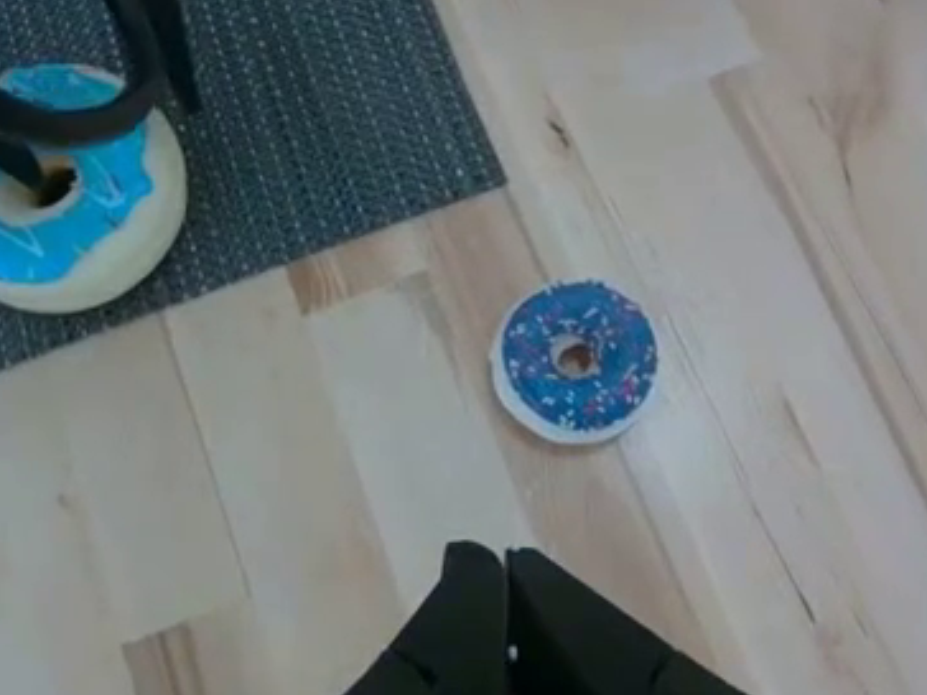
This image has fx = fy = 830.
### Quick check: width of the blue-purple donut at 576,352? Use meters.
0.05

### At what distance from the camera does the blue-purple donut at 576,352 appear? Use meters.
0.25

